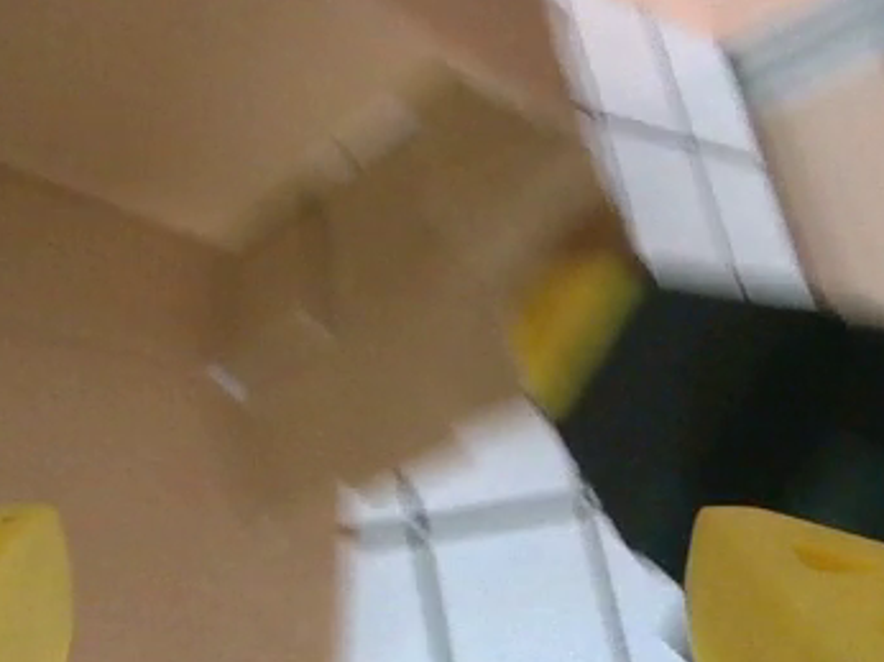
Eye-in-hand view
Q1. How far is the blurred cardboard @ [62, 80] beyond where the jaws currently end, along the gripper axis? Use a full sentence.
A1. The along-axis distance from the fingertips to the blurred cardboard @ [62, 80] works out to 7.4 inches.

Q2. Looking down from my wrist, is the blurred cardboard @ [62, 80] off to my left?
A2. Yep

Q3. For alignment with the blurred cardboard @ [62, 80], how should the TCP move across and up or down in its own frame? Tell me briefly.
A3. Shift 3.3 inches to the left and 0.9 inches down.

